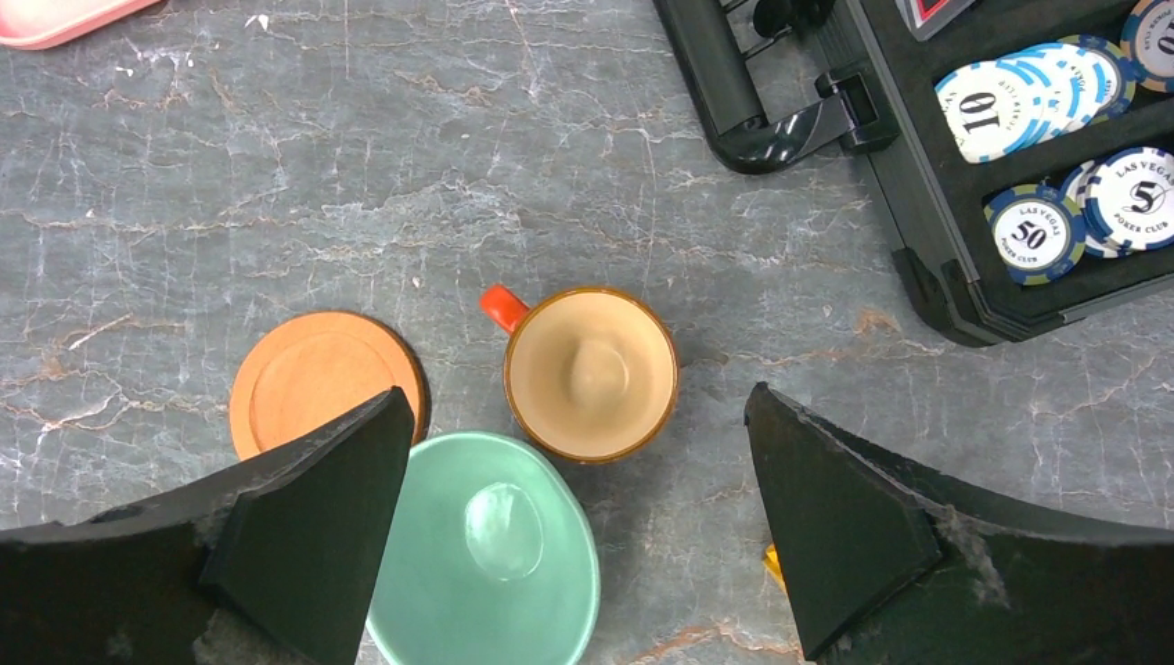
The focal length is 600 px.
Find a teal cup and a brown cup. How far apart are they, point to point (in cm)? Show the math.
Teal cup: at (486, 585), depth ~ 25.9 cm
Brown cup: at (589, 352), depth ~ 22.5 cm
Offset in the image plane ~ 11.1 cm
Depth offset = 25.9 - 22.5 = 3.4 cm
Distance = sqrt(offset in the image plane**2 + depth offset**2) = sqrt(11.1**2 + 3.4**2) = 11.6 cm
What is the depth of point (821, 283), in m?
0.274
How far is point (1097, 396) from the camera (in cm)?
26.4
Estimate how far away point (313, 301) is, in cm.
28.3
